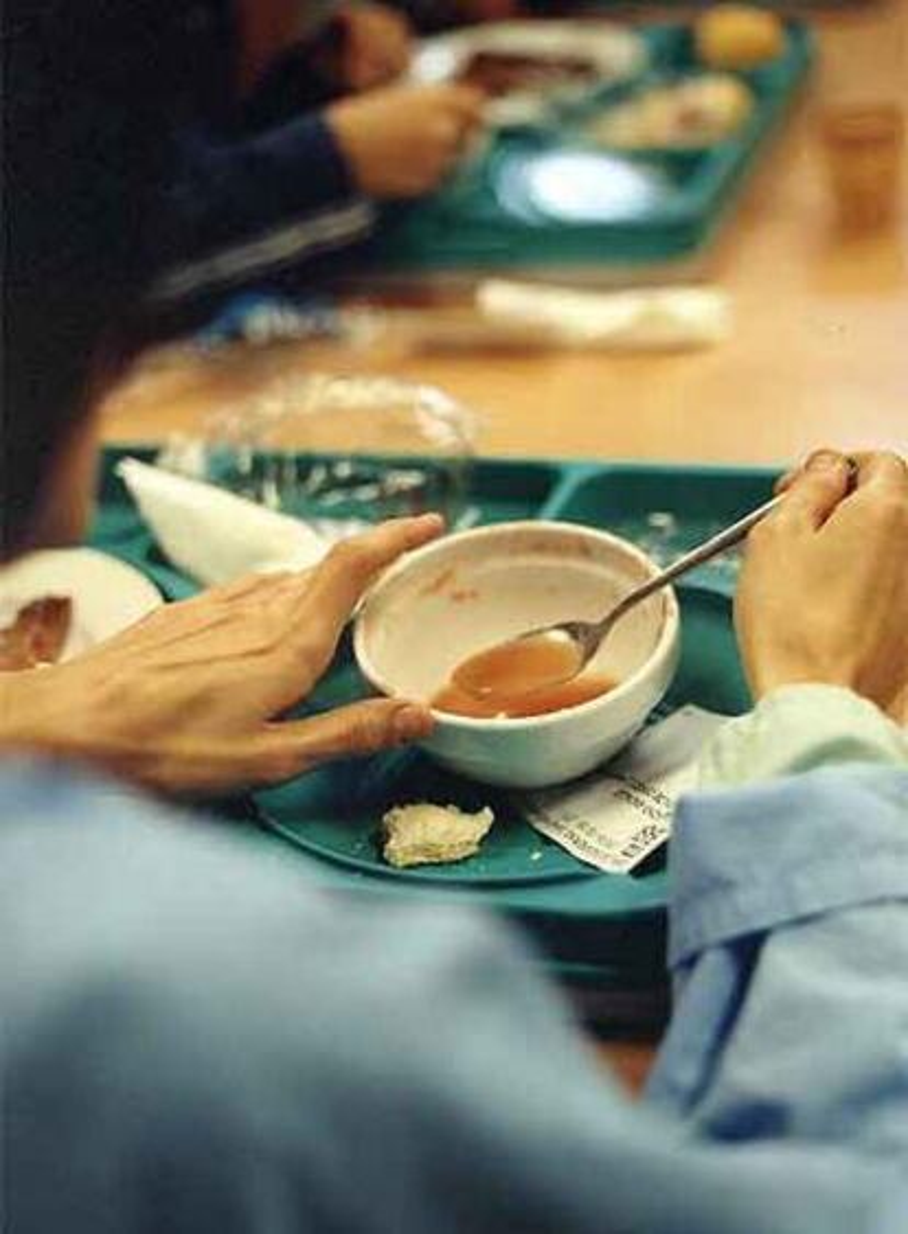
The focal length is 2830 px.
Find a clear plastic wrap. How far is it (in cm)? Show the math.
Position in the image: (338, 450)
Endpoints: (167, 446), (472, 454)
Apparent size = √((472 − 167)² + (454 − 446)²) = 305 px
Physical size ≈ 14.2 cm
Depth = focal length × physical size ÷ apparent size = 2830 × 14.2 ÷ 305 = 131.8 cm
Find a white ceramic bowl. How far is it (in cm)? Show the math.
Position in the image: (503, 608)
Endpoints: (358, 617), (674, 667)
Apparent size = √((674 − 358)² + (667 − 617)²) = 320 px
Physical size ≈ 12.7 cm
Depth = focal length × physical size ÷ apparent size = 2830 × 12.7 ÷ 320 = 112.3 cm
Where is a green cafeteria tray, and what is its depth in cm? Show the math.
Position in the image: (512, 858)
Endpoints: (452, 897), (610, 463)
Apparent size = √((610 − 452)² + (897 − 463)²) = 462 px
Physical size ≈ 17.5 cm
Depth = focal length × physical size ÷ apparent size = 2830 × 17.5 ÷ 462 = 107.2 cm
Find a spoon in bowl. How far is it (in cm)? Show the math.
Position in the image: (580, 636)
Endpoints: (470, 693), (781, 496)
Apparent size = √((781 − 470)² + (693 − 496)²) = 368 px
Physical size ≈ 14.4 cm
Depth = focal length × physical size ÷ apparent size = 2830 × 14.4 ÷ 368 = 110.7 cm
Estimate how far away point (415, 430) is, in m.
1.323
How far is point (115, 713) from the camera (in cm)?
104.9
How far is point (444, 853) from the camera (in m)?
1.041
